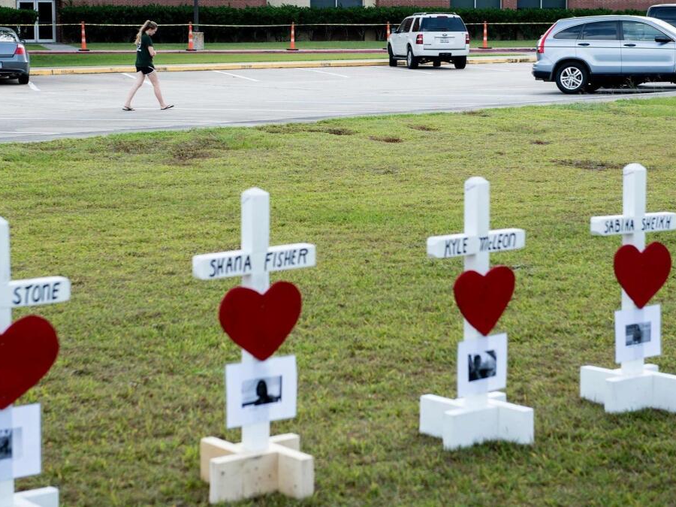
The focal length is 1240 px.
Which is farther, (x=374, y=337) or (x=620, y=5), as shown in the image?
(x=620, y=5)

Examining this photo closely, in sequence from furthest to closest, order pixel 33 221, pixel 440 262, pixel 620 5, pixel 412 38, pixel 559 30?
pixel 620 5, pixel 412 38, pixel 559 30, pixel 33 221, pixel 440 262

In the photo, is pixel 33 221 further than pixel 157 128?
No

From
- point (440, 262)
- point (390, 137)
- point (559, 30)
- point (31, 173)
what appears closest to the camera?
point (440, 262)

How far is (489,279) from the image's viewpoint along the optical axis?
4.86 metres

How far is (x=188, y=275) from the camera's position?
8245 millimetres

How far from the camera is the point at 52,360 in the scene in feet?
13.1

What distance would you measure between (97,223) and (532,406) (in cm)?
546

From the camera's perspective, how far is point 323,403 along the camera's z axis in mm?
5533

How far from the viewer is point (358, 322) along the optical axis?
22.9ft

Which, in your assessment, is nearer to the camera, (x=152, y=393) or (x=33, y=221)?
(x=152, y=393)

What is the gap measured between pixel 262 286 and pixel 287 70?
3062cm

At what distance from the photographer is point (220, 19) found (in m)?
51.2

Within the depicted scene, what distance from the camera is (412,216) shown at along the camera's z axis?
34.4ft

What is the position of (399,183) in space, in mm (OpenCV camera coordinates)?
(613, -699, 12405)

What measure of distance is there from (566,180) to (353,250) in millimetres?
4306

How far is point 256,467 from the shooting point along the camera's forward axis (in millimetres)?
4439

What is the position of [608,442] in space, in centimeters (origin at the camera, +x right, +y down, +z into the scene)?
(111, 77, 507)

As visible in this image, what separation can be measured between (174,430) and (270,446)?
83cm

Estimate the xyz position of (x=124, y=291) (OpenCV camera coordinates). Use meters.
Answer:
(-1.33, 0.24, 7.74)

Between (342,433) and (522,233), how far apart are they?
3.67 feet

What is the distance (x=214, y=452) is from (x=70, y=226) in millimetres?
5806

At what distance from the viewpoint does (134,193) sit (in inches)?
457
